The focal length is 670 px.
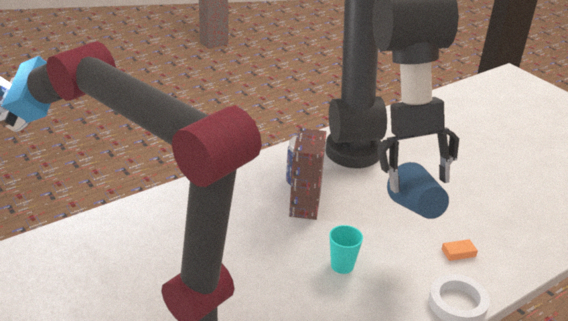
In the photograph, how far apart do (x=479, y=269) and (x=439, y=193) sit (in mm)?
240

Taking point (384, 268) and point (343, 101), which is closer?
point (384, 268)

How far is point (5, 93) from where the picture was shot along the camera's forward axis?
1230 mm

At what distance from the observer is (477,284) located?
126.9cm

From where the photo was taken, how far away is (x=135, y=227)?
1.395 meters

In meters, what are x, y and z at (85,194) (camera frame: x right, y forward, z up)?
(-0.820, 2.753, -0.140)

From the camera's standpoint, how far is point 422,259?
1.354 metres

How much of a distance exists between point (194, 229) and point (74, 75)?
1.134ft

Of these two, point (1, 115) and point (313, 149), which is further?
point (313, 149)

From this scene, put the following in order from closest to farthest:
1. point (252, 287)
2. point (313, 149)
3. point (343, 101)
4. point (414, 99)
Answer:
point (414, 99) → point (252, 287) → point (313, 149) → point (343, 101)

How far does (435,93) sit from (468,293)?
0.800 m

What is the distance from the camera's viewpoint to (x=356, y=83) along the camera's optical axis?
1.529 m

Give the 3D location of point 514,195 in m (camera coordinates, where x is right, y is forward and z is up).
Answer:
(0.533, 1.546, -0.082)

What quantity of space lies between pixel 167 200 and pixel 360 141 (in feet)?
1.559

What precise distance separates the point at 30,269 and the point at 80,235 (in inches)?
4.81

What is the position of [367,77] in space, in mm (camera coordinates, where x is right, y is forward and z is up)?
(191, 1525, 191)

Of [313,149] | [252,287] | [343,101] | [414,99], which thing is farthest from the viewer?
[343,101]

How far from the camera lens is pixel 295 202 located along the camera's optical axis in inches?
55.98

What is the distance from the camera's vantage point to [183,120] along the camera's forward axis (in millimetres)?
862

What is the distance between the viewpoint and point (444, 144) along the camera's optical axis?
4.000 ft

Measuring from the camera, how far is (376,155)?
1607 mm

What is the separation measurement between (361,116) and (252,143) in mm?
749
